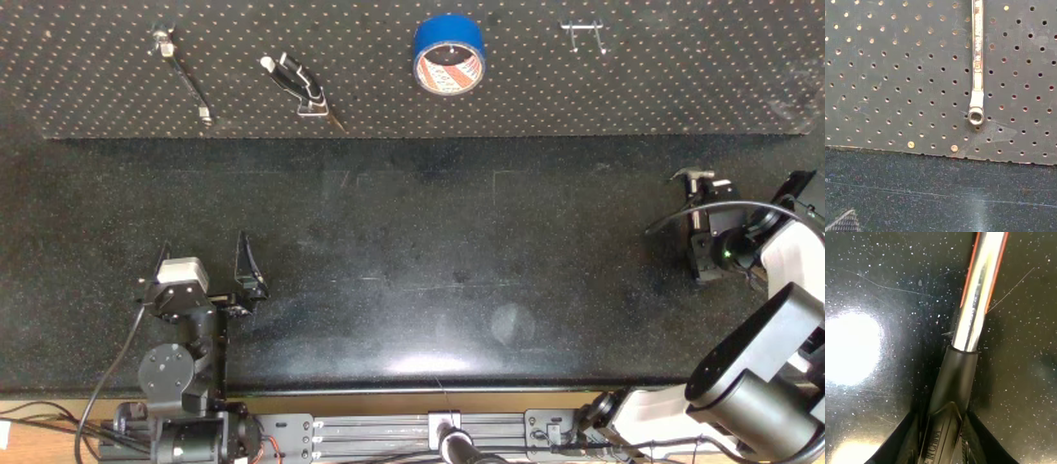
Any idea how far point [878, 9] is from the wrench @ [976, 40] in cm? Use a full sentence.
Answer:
The Euclidean distance from point [878, 9] to the wrench @ [976, 40] measures 10.9 centimeters.
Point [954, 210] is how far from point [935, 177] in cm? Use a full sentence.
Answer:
In the real scene, point [935, 177] and point [954, 210] are separated by 5.2 centimeters, point to point.
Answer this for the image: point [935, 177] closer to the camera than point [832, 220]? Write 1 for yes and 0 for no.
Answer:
0
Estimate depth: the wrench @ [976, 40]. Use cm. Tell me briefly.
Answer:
From the lens, the wrench @ [976, 40] is about 30.1 centimeters away.
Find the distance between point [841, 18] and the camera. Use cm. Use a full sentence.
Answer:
From the look of it, point [841, 18] is 34.3 centimeters from the camera.
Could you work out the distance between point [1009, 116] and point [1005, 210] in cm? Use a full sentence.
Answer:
The actual distance between point [1009, 116] and point [1005, 210] is close to 10.1 centimeters.
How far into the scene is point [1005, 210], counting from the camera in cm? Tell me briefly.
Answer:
Point [1005, 210] lies at roughly 28.7 centimeters from the camera.
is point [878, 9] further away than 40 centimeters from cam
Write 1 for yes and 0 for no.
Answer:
0
